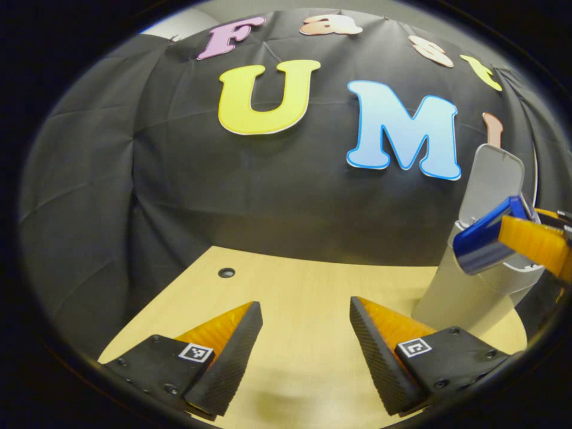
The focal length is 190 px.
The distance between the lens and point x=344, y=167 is 51.2 centimeters.
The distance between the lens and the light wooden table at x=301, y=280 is 57.8 centimeters.
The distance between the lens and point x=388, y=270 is 60.2 centimeters.
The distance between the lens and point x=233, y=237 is 66.7 centimeters.
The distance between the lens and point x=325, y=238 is 60.1 centimeters.
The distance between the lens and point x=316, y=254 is 63.1 centimeters.
